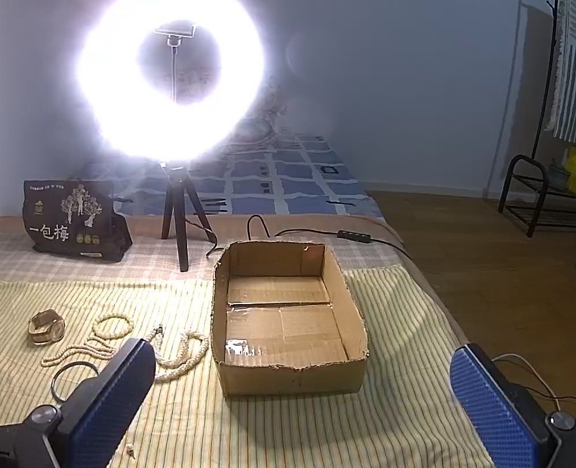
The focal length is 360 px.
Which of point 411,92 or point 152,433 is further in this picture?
point 411,92

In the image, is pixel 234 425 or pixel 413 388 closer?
pixel 234 425

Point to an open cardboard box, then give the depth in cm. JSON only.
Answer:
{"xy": [291, 315], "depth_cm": 50.8}

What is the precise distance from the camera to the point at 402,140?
191.1cm

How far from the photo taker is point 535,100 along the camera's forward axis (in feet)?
5.887

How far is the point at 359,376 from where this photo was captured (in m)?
0.371

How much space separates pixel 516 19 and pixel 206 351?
236.7cm

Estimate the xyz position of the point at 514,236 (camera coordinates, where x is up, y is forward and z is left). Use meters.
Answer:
(-0.009, 1.601, -1.183)

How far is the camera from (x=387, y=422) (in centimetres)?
34.9

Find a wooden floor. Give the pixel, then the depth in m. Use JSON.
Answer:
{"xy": [499, 274], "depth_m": 1.273}

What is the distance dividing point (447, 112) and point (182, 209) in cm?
178.7

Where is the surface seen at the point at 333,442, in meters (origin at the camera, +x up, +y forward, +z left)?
(-0.219, 0.327, -0.046)

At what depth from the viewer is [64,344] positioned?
41.5cm

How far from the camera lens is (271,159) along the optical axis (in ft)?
4.303

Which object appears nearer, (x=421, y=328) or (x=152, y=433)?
(x=152, y=433)

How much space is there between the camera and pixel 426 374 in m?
0.413

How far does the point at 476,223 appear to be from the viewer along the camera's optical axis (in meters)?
1.715

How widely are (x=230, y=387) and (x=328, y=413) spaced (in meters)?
0.113

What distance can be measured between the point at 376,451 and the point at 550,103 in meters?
1.985
